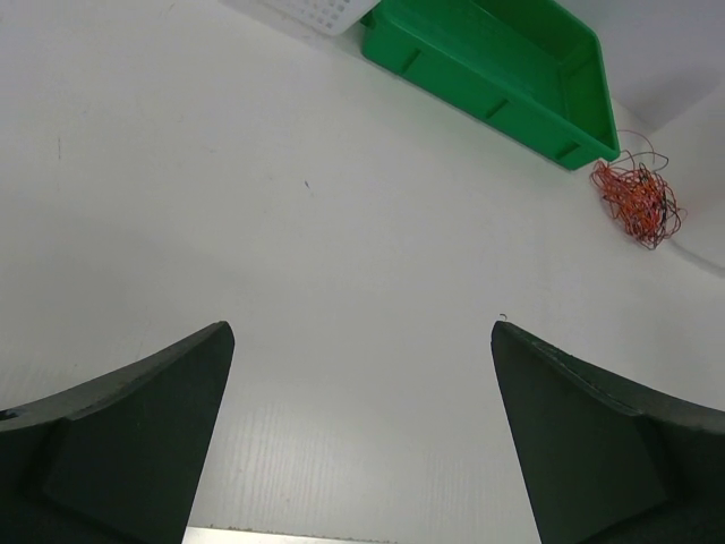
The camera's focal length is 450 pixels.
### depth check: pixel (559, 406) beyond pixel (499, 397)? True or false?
false

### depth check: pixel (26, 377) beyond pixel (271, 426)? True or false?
false

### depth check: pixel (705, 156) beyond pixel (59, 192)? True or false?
true

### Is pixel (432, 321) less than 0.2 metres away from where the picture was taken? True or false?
false

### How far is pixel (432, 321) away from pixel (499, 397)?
0.097 metres

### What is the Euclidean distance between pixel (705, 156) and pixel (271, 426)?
0.719 metres

